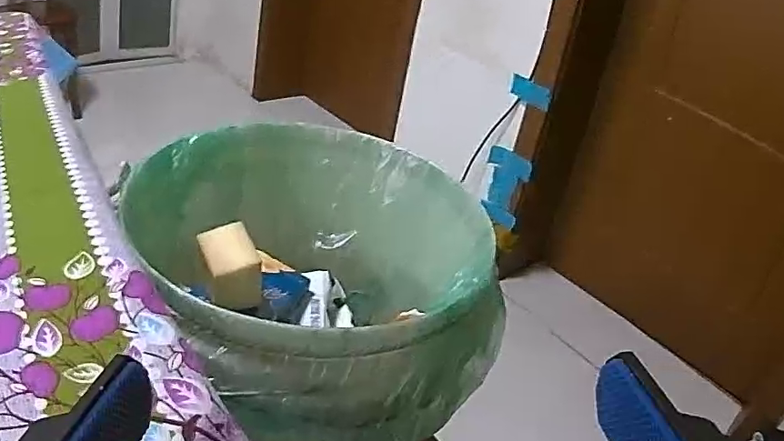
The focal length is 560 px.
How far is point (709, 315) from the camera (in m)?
1.290
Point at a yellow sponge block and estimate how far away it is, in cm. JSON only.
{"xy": [230, 258], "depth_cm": 33.5}
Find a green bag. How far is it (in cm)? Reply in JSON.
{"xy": [336, 405], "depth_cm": 27.7}
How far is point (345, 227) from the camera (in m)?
0.477
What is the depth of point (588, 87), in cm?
137.7
